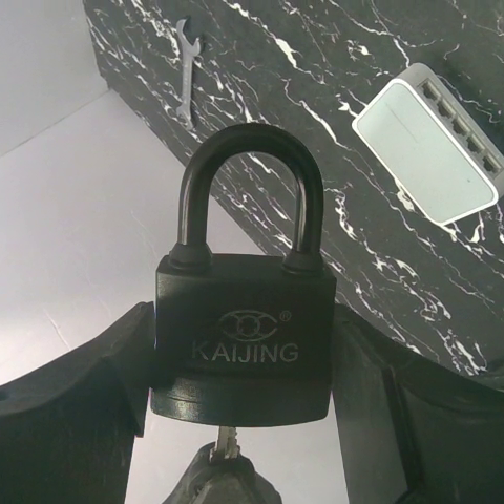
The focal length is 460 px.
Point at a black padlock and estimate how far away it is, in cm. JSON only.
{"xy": [243, 305], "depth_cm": 12.8}
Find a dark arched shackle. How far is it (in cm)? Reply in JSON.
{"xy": [252, 137], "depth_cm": 12.1}
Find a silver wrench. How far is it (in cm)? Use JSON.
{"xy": [190, 49], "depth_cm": 49.2}
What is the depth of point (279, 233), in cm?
63.6
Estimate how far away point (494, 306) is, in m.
0.39
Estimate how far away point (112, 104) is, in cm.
84.3
